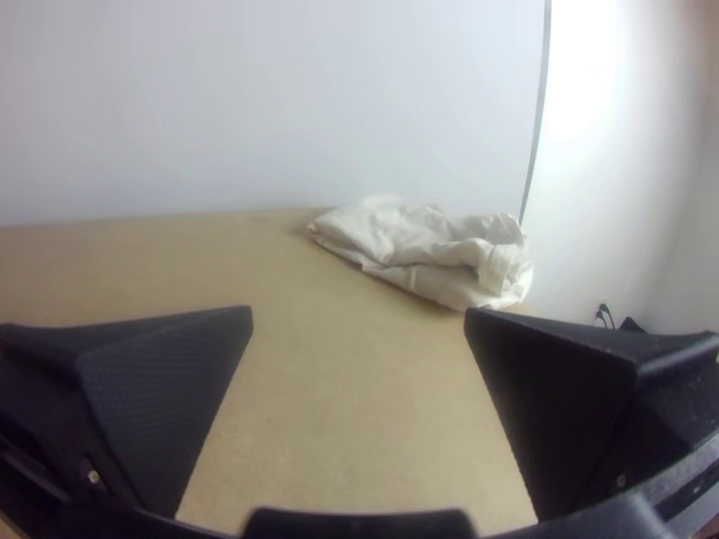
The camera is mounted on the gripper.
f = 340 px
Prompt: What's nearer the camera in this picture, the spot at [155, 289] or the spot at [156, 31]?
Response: the spot at [155, 289]

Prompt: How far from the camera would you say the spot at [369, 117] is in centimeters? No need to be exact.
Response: 62 cm

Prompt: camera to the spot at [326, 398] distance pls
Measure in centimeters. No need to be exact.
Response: 26 cm

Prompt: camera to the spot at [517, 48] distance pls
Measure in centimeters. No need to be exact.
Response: 57 cm

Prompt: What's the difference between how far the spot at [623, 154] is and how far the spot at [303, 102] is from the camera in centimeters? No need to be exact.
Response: 17 cm

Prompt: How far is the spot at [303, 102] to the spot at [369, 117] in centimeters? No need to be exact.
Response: 13 cm

